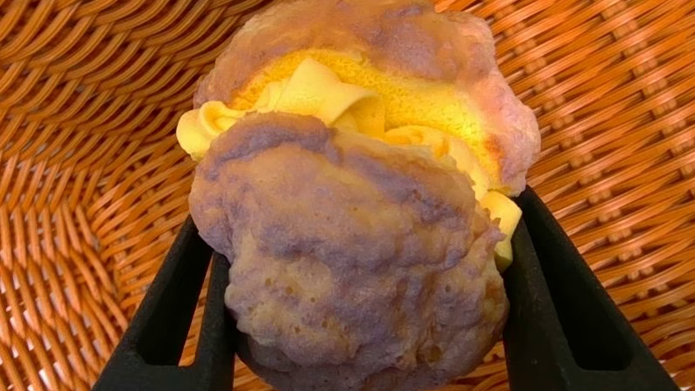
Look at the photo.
pixel 602,67 distance from viewpoint	6.5 in.
the brown cream-filled pastry at pixel 360,195 camera range	3.5 in.
farther of pixel 361,229 and pixel 644,73	Pixel 644,73.
depth of pixel 585,35	6.5 in.
true distance the brown cream-filled pastry at pixel 360,195 to pixel 602,67	4.3 in.
pixel 461,288 z distance from camera	3.8 in.
pixel 586,256 camera range	6.7 in.
